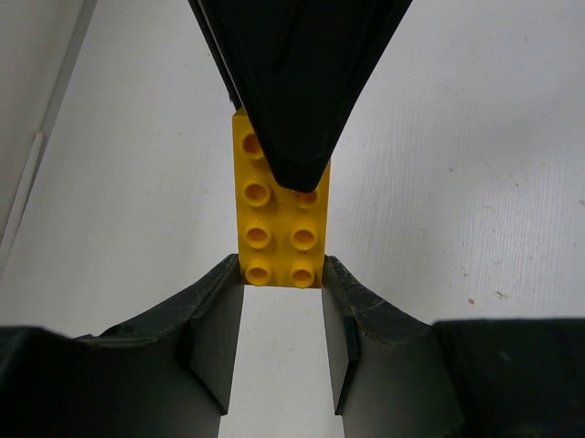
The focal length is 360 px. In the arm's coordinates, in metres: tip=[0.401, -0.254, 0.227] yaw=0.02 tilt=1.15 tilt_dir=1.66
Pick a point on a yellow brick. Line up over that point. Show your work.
Yellow brick: at (274, 228)
Spot straight below the gripper: (281, 262)
Offset right in the image ≈ 0.002 m
Offset up in the image ≈ 0.009 m
Image right, in the arm's axes = (cos(yaw), sin(yaw)) = (cos(0.02), sin(0.02)) = (1.000, 0.020)
Image up, in the arm's axes = (-sin(yaw), cos(yaw)) = (-0.020, 1.000)
Move = offset right · image right + offset up · image up = 0.002 · (1.000, 0.020) + 0.009 · (-0.020, 1.000) = (0.002, 0.009) m
New position = tip + move = (0.401, -0.254) + (0.002, 0.009) = (0.403, -0.245) m
Length of the move = √(0.002² + 0.009²) = 0.009 m
Lined up before moving (within 0.02 m)? 0.009 < 0.02, so yes
